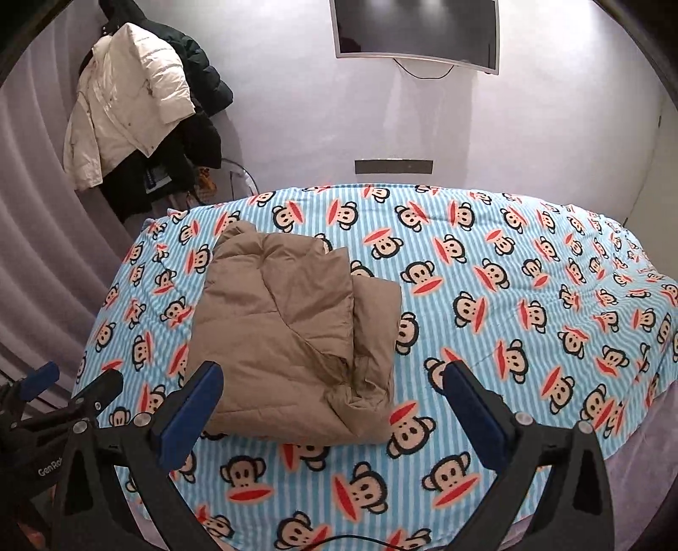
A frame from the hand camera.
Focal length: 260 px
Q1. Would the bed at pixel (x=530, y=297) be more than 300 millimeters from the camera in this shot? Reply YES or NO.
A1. YES.

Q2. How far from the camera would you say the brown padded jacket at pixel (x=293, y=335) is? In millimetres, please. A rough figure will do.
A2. 284

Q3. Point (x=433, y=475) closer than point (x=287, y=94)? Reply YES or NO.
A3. YES.

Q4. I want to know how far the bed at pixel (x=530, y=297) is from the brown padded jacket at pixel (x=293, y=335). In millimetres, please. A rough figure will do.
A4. 420

